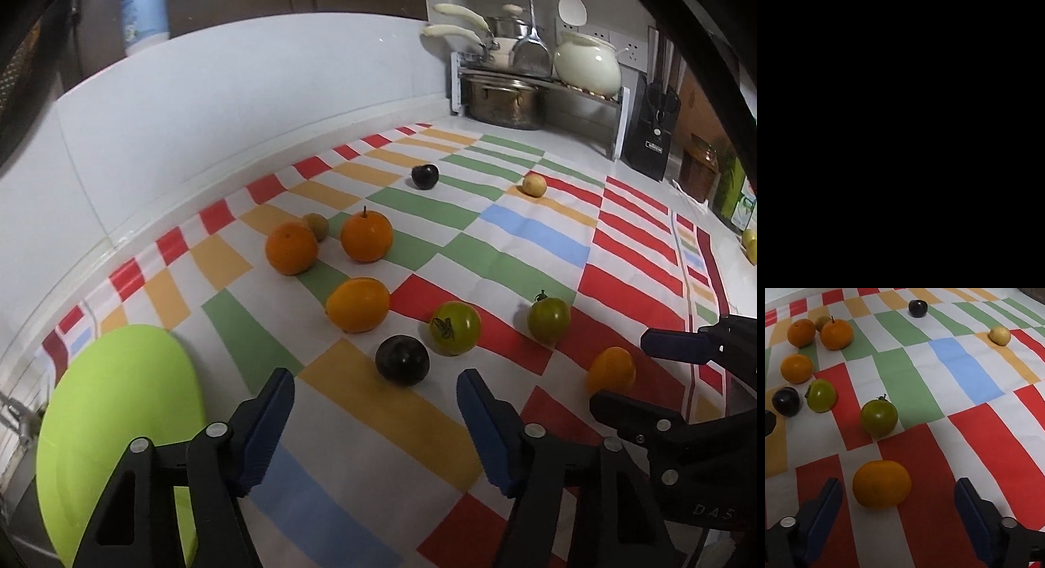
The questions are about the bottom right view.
**Question:** depth from camera for the green tomato at pixel column 878, row 417
Give it in cm. Roughly is fine.
**Answer:** about 15 centimetres

**Question:** Can I get the width of the green tomato at pixel column 878, row 417? Give it in cm. Roughly is fine.
**Answer:** about 3 centimetres

